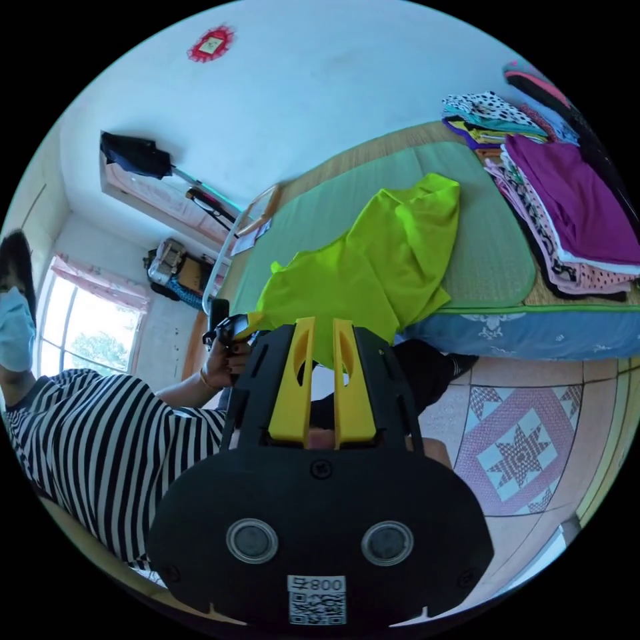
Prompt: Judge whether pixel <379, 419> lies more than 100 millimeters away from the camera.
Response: No.

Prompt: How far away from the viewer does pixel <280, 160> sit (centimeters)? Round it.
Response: Roughly 114 centimeters.

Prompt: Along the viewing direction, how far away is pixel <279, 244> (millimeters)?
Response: That's 1097 millimeters.

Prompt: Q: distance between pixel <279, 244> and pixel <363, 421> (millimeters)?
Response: About 1209 millimeters, straight-line.

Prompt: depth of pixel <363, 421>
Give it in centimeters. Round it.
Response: Depth: 6 centimeters.

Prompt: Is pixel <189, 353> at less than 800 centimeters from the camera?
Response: Yes.

